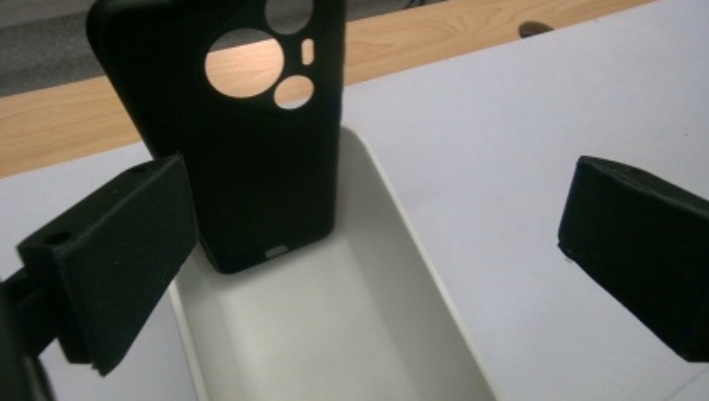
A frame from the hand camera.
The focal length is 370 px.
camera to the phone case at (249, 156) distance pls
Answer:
16.1cm
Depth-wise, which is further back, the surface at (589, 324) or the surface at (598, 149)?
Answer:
the surface at (598, 149)
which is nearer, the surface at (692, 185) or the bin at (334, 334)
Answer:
the bin at (334, 334)
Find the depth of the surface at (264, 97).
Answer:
14.6cm
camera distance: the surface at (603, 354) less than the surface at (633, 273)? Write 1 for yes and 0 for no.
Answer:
0
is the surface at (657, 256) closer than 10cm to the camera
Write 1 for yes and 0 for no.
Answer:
1
